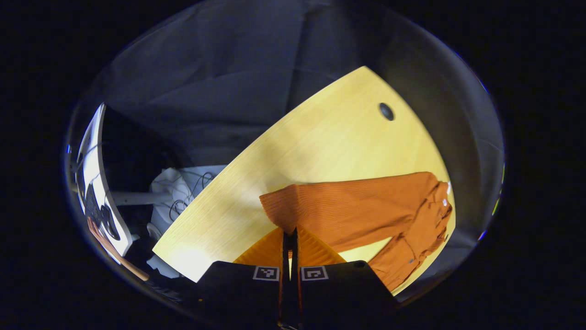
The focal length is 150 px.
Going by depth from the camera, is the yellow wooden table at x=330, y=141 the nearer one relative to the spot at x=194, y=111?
yes
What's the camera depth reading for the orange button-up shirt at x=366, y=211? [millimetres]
222
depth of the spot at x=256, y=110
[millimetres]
578
